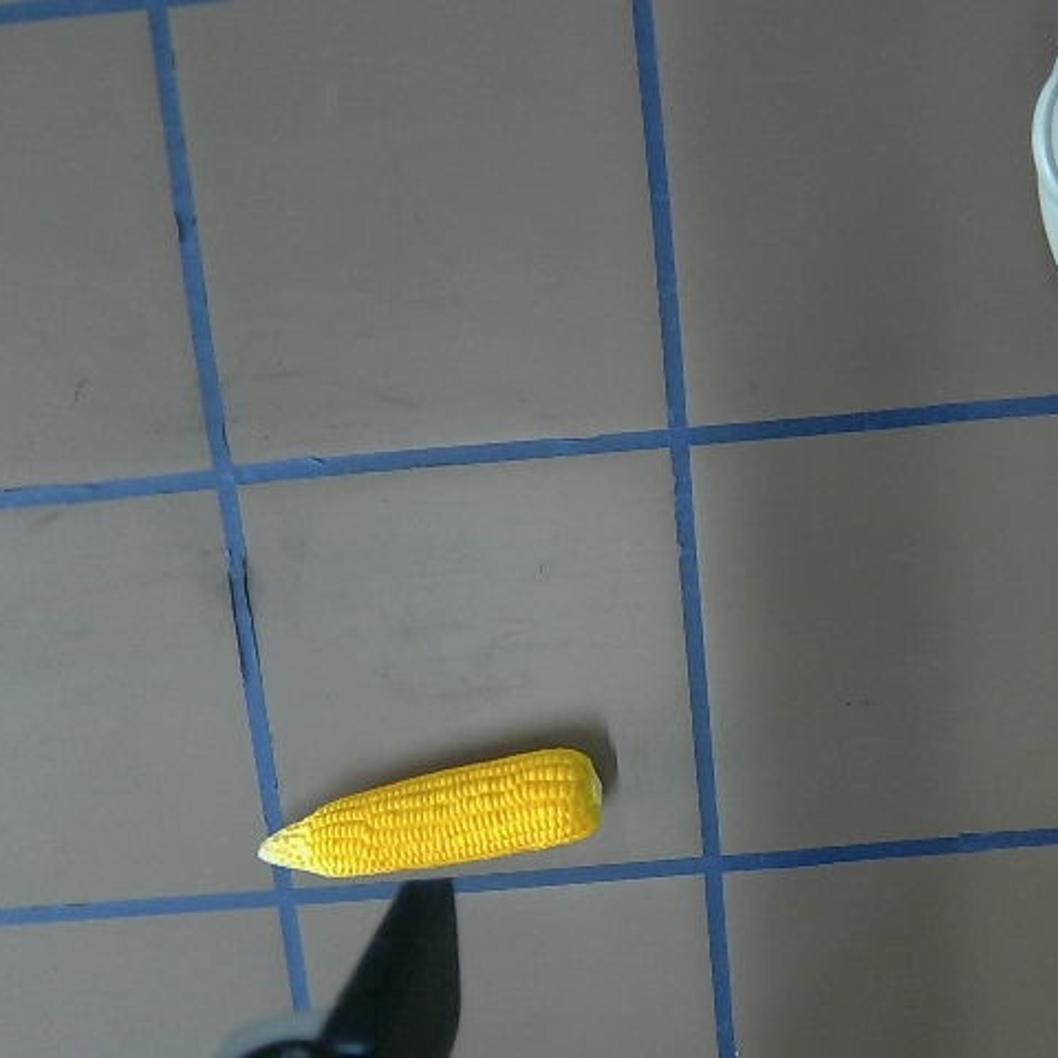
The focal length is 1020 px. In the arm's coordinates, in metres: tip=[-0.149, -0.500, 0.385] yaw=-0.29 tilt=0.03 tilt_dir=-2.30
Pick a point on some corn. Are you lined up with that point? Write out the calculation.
Corn: pixel (530, 803)
Going straight down, the gripper lands at: (714, 545)
Gap right in the image ≈ -0.094 m
Gap up in the image ≈ -0.123 m
Image right, in the arm's axes = (cos(yaw), sin(yaw)) = (cos(-0.29), sin(-0.29)) = (0.958, -0.286)
Image up, in the arm's axes = (-sin(yaw), cos(yaw)) = (0.286, 0.958)
Move = gap right × image right + gap up × image up = -0.094 × (0.958, -0.286) + (-0.123) × (0.286, 0.958) = (-0.125, -0.091) m
Goal = tip + move = (-0.149, -0.500) + (-0.125, -0.091) = (-0.274, -0.591) m
Length of the move = √((-0.125)² + (-0.091)²) = 0.155 m
Lined up (within 0.02 m)? 0.155 ≥ 0.02, so no
